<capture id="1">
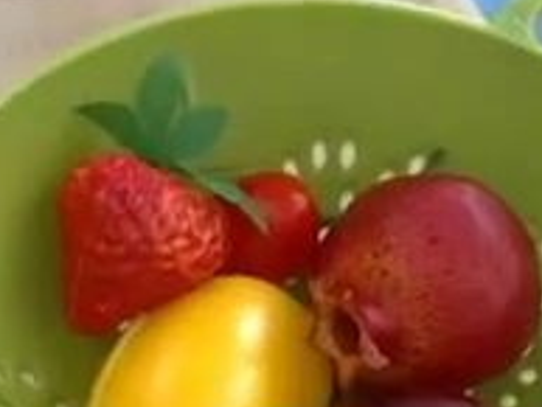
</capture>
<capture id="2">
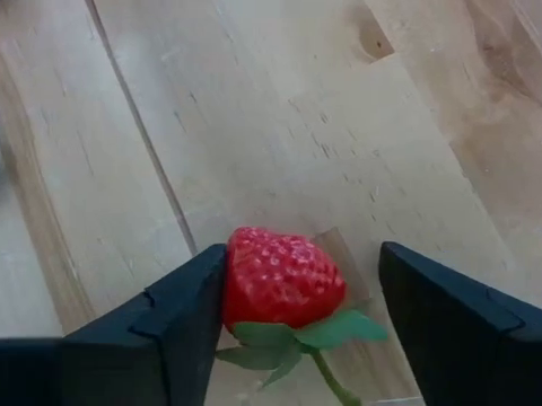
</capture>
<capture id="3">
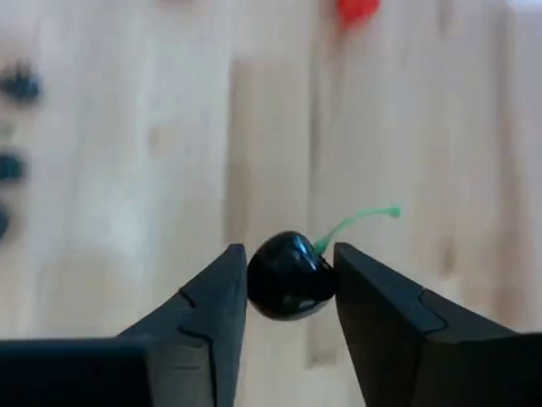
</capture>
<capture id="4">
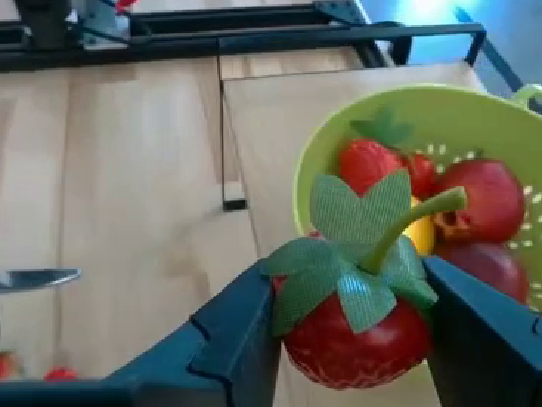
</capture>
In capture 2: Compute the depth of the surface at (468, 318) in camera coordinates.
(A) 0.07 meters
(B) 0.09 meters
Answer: (A)
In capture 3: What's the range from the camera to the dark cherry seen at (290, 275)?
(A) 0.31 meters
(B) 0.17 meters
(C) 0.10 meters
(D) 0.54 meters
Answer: (C)
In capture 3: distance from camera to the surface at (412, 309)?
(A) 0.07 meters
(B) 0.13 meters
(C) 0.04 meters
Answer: (A)
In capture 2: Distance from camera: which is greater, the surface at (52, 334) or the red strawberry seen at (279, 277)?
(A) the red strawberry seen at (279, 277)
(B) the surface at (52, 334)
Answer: (B)
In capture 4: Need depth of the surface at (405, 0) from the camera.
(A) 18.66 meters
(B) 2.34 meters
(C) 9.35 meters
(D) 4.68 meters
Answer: (B)
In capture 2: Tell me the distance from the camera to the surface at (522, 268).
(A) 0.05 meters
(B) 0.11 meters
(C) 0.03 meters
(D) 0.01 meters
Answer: (B)
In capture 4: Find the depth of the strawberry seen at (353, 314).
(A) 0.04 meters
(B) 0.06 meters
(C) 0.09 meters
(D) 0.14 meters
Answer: (C)
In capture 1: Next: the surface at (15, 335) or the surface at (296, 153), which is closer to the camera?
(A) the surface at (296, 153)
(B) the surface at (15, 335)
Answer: (B)
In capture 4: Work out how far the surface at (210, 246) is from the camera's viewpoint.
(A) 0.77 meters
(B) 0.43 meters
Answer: (B)
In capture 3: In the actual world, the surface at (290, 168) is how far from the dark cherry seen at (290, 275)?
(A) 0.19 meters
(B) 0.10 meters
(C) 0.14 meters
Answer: (B)
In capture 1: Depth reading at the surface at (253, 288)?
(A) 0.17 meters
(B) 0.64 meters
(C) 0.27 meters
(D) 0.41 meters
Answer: (A)
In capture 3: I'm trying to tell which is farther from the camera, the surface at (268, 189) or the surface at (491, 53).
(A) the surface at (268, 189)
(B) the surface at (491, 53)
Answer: (B)
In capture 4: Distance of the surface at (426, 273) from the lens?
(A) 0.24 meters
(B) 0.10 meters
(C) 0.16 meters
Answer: (B)
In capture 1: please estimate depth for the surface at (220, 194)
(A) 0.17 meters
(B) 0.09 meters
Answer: (A)
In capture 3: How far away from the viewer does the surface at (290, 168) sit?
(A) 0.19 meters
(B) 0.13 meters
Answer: (A)
